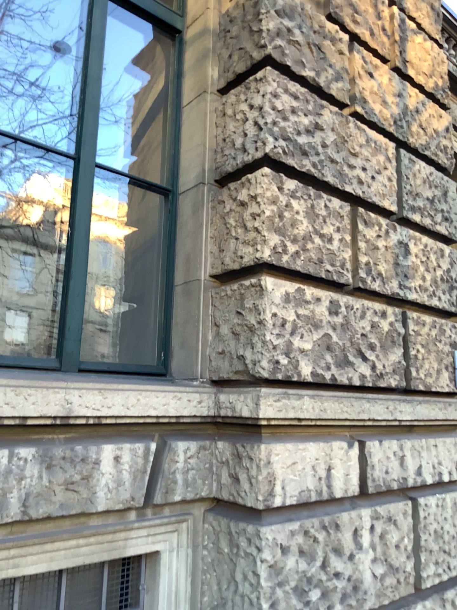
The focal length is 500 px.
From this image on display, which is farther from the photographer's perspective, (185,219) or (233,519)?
(185,219)

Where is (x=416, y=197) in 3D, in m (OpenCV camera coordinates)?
(1.18, -0.63, 3.15)

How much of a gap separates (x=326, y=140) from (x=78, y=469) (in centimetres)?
196

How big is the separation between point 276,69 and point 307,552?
2.21 metres

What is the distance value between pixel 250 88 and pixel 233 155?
0.34 metres

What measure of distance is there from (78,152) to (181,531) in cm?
176

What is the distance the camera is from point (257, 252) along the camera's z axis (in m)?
2.26

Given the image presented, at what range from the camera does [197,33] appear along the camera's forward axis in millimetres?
2783

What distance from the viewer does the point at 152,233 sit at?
341 centimetres

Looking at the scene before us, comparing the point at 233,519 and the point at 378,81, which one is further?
the point at 378,81

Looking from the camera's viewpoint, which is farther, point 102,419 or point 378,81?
point 378,81

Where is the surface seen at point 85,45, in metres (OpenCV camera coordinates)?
(-0.71, -1.26, 2.51)

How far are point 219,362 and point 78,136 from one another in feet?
4.14

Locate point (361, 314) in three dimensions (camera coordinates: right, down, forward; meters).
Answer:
(0.70, 0.08, 2.62)

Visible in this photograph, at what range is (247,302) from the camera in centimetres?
229

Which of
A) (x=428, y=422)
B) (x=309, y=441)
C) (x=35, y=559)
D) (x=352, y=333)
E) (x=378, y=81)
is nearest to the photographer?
(x=35, y=559)

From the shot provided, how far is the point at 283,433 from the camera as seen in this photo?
2.29 m

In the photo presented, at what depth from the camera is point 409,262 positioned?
9.83 ft

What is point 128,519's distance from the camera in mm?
1976

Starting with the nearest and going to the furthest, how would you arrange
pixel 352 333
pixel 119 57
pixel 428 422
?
pixel 352 333, pixel 428 422, pixel 119 57

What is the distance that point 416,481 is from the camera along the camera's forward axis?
269 centimetres

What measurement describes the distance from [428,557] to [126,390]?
191 cm

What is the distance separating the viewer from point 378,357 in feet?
8.62
